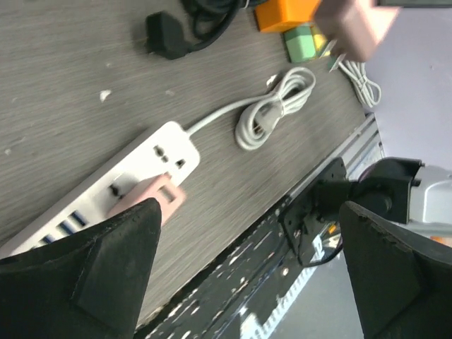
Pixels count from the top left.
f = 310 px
Prompt: Is the black plug @ (x=165, y=42) or the white power strip @ (x=161, y=152) located closer to the gripper's fingertips?
Response: white power strip

Prompt: If the gripper's fingertips can travel only 5 centimeters, is the pink plug @ (x=155, y=187) out of reach? (Y/N)
Response: Y

